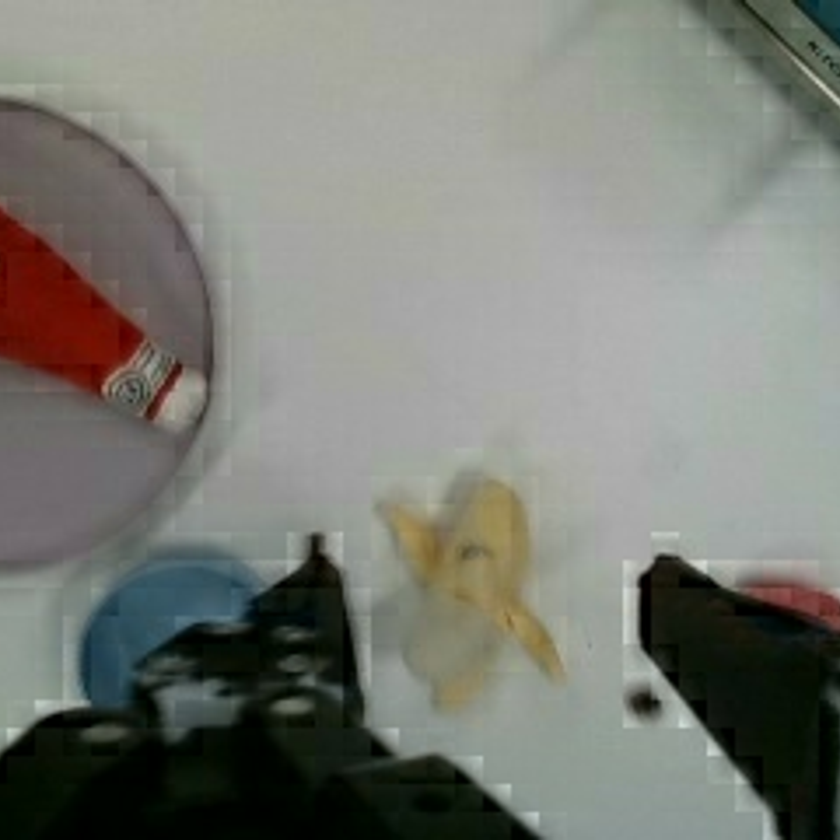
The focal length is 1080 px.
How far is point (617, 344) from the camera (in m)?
0.578
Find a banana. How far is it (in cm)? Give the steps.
Location: (456, 603)
Opposite edges: (444, 496), (489, 683)
Size in the image = sqrt((489 - 444)^2 + (683 - 496)^2) = 192 px
Physical size ≈ 10.1 cm
Depth = focal length * physical size / size in the image = 1080 * 10.1 / 192 = 56.8 cm
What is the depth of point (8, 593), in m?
0.556
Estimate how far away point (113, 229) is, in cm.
55.9
